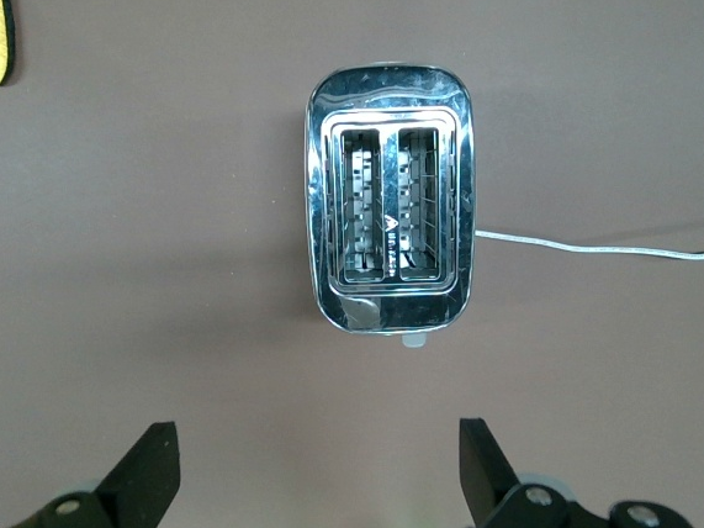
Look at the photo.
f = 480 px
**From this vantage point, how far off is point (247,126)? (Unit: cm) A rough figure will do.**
It's 59 cm away.

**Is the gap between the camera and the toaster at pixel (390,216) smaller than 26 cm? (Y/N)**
N

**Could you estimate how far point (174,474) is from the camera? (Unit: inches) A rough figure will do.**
The camera is 6 in from point (174,474).

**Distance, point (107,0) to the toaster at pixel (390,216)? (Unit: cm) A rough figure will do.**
Around 45 cm, point to point.

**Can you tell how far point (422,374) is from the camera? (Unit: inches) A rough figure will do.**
It's about 26 in away.

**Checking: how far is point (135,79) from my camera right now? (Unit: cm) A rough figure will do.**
58 cm or so.

